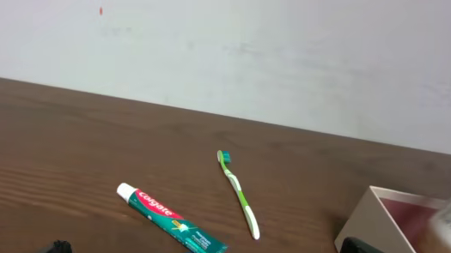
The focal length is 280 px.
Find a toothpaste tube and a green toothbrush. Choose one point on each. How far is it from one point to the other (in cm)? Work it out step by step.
Toothpaste tube: at (208, 248), depth ≈ 29.2 cm
Green toothbrush: at (223, 155), depth ≈ 45.3 cm
Difference across the image ≈ 10.1 cm
Depth difference = 45.3 − 29.2 = 16.1 cm
Distance = √(difference across the image² + depth difference²) = √(10.1² + 16.1²) = 19.0 cm
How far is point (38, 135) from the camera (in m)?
0.438
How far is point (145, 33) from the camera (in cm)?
53.4
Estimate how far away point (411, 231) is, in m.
0.324
